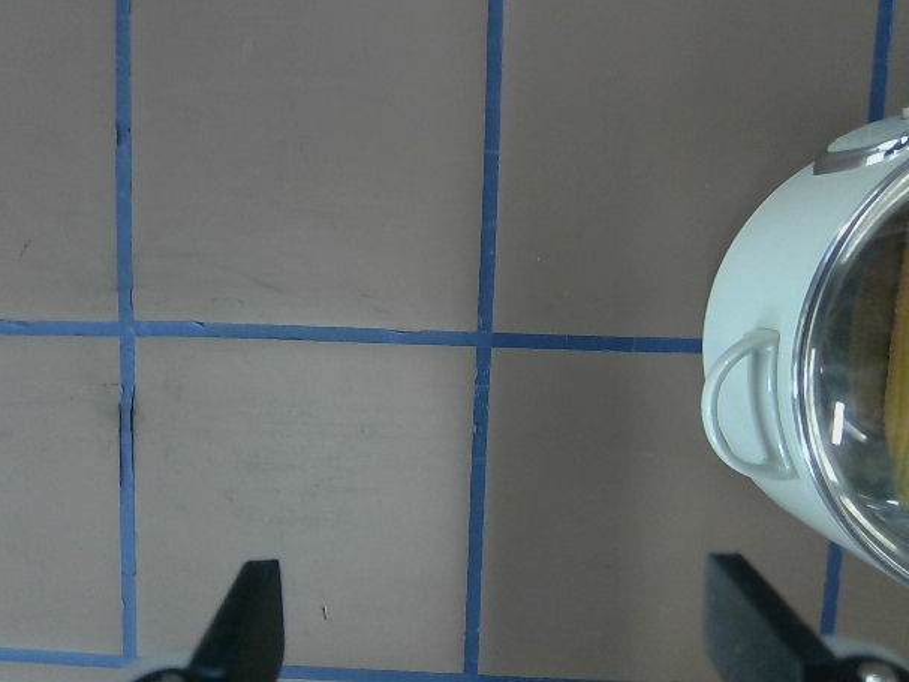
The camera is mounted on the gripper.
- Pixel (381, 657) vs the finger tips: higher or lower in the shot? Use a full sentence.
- Pixel (381, 657) is lower in the shot.
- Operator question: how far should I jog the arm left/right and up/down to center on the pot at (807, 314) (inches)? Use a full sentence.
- For the TCP to aim directly at the pot at (807, 314), the required in-plane correction is 6.2 in to the right and 1.8 in up.
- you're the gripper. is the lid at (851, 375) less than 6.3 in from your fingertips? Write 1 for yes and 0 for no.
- 0
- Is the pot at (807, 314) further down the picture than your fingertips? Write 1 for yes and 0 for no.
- 0.
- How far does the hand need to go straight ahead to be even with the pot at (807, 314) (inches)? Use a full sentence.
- The forward distance from the fingertips along the gripper's axis to the pot at (807, 314) is 6.2 in.
